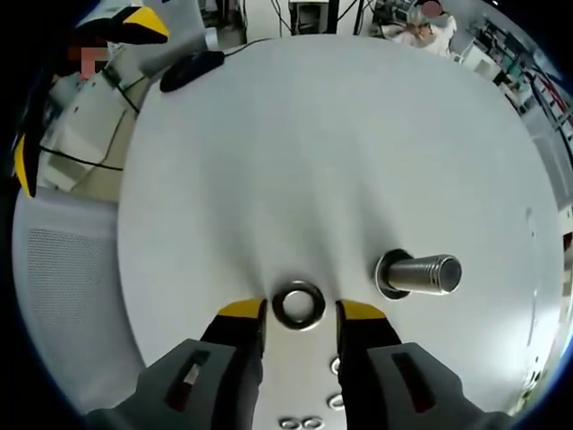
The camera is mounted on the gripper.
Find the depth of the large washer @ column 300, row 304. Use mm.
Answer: In camera coordinates, the large washer @ column 300, row 304 has a depth of 124 mm.
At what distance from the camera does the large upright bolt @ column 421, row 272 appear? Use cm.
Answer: In camera coordinates, the large upright bolt @ column 421, row 272 has a depth of 7.6 cm.
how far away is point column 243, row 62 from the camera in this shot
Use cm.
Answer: From the viewpoint of this photo, point column 243, row 62 is 20.2 cm away.
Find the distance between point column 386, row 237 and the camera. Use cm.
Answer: The z-distance from the camera to point column 386, row 237 is 13.4 cm.
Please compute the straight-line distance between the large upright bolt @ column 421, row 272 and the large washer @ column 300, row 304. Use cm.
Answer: As the crow flies, the large upright bolt @ column 421, row 272 to the large washer @ column 300, row 304 is 8.2 cm.
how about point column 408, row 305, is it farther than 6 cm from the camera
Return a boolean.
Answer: true
